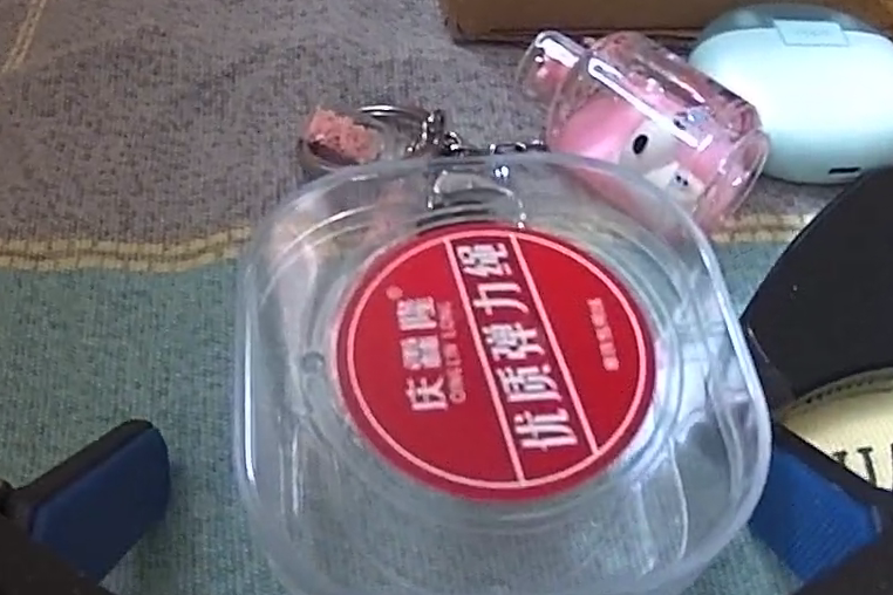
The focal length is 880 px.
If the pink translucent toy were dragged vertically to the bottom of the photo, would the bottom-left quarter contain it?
no
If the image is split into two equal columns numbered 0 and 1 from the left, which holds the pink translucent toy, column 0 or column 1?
column 1
